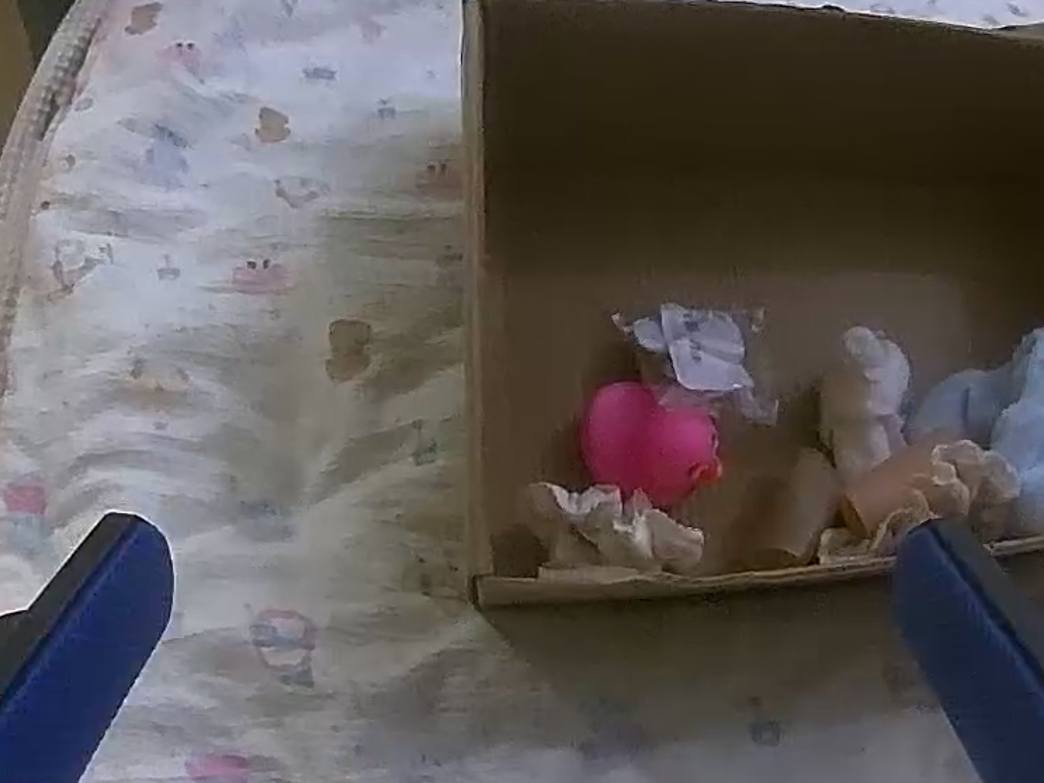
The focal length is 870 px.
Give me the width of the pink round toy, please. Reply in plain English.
I'd say 30 millimetres.
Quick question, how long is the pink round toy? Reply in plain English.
Looks like 50 millimetres.
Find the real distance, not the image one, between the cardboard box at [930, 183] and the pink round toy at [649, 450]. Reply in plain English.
I get 200 millimetres.
